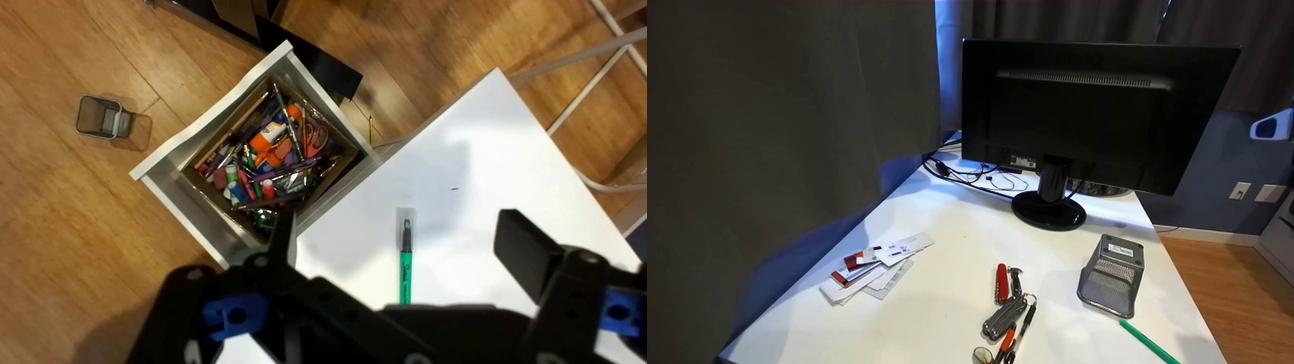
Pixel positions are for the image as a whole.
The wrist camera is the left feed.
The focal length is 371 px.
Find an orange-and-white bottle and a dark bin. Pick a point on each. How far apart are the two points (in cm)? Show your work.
Orange-and-white bottle: pixel (267, 135), depth ≈ 65.1 cm
Dark bin: pixel (92, 117), depth ≈ 95.6 cm
Gap across the image ≈ 50.8 cm
Depth gap = 95.6 - 65.1 = 30.5 cm
Straight-line distance = √(gap across the image² + depth gap²) = √(50.8² + 30.5²) = 59.3 cm
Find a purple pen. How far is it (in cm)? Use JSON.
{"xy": [283, 172], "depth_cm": 66.3}
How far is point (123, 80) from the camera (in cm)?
100.6
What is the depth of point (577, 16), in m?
1.14
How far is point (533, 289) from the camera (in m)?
0.13
